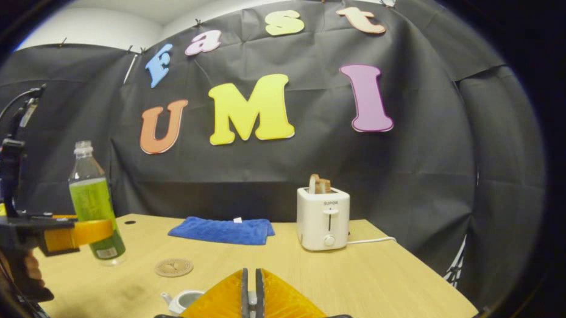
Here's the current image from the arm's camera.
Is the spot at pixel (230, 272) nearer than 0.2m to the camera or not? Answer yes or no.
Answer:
No
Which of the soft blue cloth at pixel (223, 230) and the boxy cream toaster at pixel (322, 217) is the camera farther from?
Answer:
The soft blue cloth
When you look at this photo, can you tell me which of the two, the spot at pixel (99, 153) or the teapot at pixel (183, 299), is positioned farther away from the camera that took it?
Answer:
The spot at pixel (99, 153)
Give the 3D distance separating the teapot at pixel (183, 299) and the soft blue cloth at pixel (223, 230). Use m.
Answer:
Roughly 0.461m
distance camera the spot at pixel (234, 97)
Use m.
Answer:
Roughly 0.850m
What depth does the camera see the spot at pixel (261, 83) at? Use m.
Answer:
Roughly 0.821m
